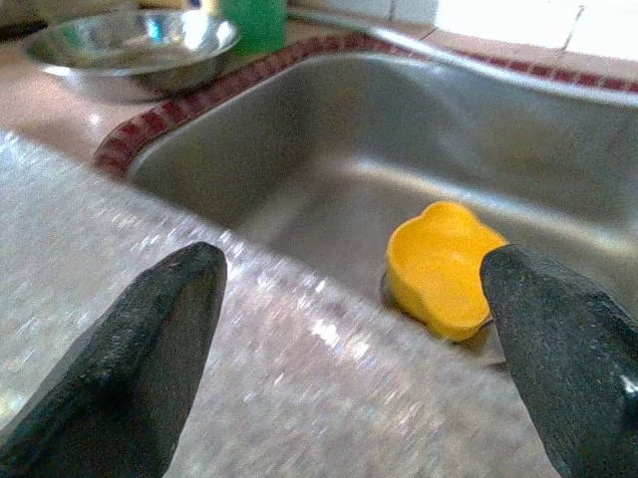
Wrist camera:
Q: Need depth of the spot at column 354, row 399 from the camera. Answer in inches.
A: 4.1
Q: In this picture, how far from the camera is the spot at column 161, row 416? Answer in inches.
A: 2.6
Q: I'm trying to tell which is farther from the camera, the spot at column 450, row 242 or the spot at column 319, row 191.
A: spot at column 319, row 191
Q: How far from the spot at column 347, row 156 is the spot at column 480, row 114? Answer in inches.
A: 6.0
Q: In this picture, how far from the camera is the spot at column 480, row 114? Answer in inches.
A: 15.2
